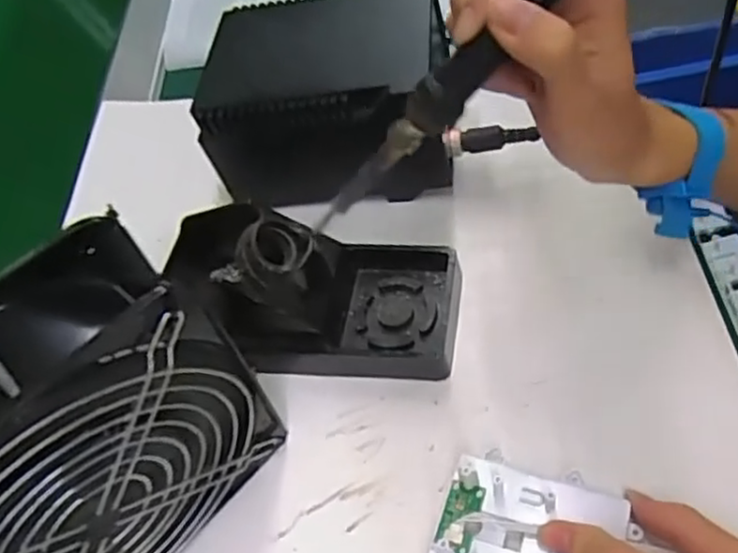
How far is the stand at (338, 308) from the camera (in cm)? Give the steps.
Edge pixels: (162, 270), (456, 334)
True span ≈ 15.7 cm
Span in the image = sqrt((456 - 162)^2 + (334 - 270)^2) = 301 px
Focal length ≈ 680 px
Depth = focal length * true span / span in the image = 680 * 15.7 / 301 = 35.5 cm
